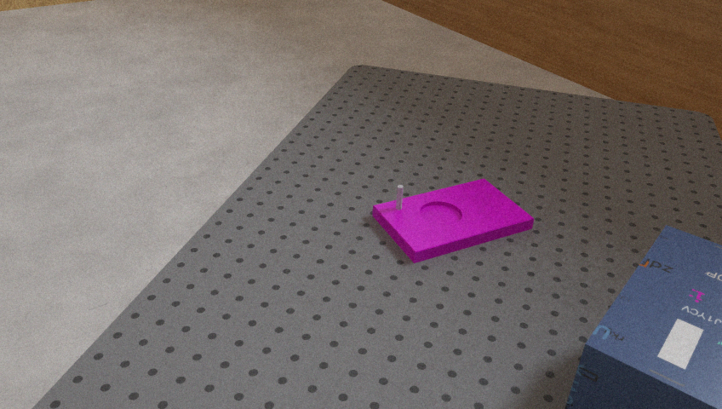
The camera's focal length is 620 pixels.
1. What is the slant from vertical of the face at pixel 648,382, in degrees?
0
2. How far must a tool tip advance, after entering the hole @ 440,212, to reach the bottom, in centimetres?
0.3
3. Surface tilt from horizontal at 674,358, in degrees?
0
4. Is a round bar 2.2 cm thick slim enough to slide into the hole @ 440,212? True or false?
true
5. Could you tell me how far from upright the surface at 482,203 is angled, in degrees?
90
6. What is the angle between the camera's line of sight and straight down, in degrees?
57
